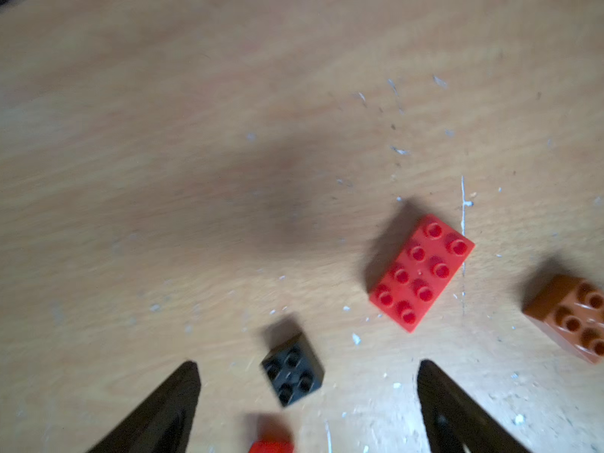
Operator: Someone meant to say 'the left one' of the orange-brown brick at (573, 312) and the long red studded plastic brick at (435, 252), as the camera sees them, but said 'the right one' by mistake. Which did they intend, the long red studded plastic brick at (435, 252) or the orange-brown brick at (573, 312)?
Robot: The long red studded plastic brick
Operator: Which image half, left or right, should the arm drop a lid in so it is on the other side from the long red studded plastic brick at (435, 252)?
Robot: Left
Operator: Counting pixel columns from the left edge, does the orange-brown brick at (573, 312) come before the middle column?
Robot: No
